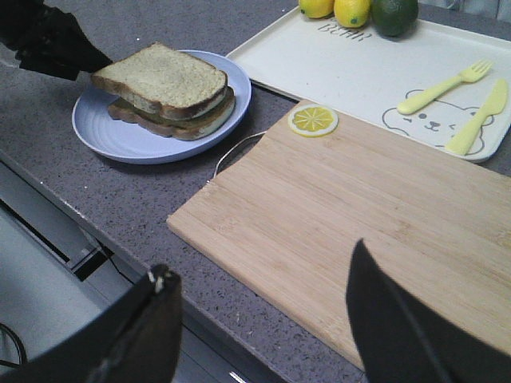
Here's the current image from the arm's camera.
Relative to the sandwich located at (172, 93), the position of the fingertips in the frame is lower.
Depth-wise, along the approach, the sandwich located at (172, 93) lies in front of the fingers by 35.9 cm.
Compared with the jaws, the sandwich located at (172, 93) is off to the left.
